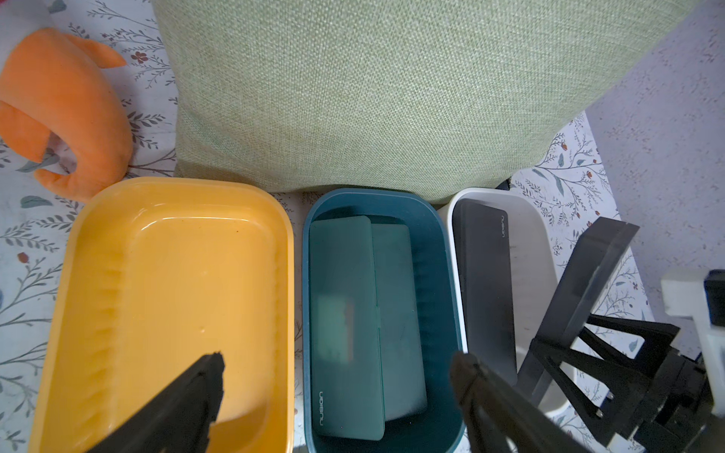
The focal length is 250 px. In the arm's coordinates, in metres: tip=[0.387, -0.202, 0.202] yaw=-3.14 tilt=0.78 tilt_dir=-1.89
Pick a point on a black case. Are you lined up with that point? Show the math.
Black case: at (486, 290)
Spot straight below the gripper: (298, 327)
Error right in the image ≈ 0.222 m
Error up in the image ≈ 0.030 m
Image right, in the arm's axes = (cos(yaw), sin(yaw)) = (cos(-3.14), sin(-3.14)) = (-1.000, -0.002)
Image up, in the arm's axes = (-sin(yaw), cos(yaw)) = (0.002, -1.000)
Move = error right × image right + error up × image up = 0.222 × (-1.000, -0.002) + 0.030 × (0.002, -1.000) = (-0.222, -0.030) m
New position = tip + move = (0.387, -0.202) + (-0.222, -0.030) = (0.165, -0.232) m
Length of the move = √((-0.222)² + (-0.030)²) = 0.224 m
Lined up (within 0.02 m)? 0.224 ≥ 0.02, so no
